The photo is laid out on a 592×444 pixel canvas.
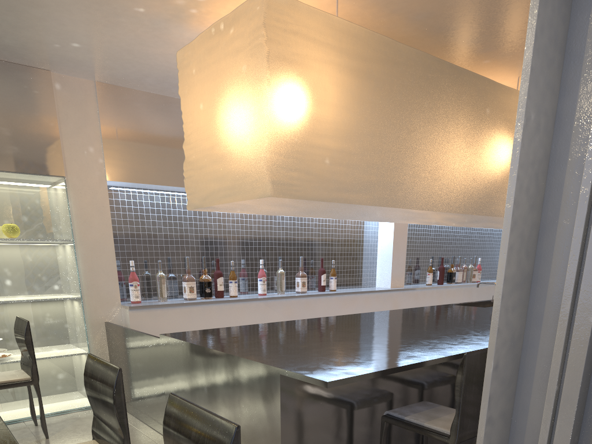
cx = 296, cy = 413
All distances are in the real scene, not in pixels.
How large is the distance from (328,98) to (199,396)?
0.86 metres

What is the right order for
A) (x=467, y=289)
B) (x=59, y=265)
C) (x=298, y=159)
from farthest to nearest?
(x=467, y=289)
(x=59, y=265)
(x=298, y=159)

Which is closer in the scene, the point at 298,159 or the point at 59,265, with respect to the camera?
the point at 298,159

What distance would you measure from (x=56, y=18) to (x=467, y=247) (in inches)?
121

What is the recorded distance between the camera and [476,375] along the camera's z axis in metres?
1.05

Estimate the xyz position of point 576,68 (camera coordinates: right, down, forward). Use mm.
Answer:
(311, -382, 527)

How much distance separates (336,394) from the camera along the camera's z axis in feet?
3.94

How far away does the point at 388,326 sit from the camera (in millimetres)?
1711

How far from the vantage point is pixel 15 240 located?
1.70 meters

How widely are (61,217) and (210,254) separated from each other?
28.4 inches

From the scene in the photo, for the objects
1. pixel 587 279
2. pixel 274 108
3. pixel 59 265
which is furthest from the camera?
pixel 59 265

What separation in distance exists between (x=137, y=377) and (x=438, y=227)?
253cm

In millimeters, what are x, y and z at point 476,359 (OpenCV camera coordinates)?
(391, -117, 1033)

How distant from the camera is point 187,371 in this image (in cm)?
145

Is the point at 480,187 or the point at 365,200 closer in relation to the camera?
the point at 365,200

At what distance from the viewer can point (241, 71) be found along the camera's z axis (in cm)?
115

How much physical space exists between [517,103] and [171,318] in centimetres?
154

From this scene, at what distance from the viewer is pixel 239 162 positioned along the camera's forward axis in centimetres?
123

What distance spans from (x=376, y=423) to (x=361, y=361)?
257 mm

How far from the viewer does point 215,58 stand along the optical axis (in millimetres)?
1216

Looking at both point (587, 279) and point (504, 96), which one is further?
point (504, 96)

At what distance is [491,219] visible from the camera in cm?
251

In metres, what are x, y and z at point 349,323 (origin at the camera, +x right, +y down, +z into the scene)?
(0.20, -0.34, 1.79)
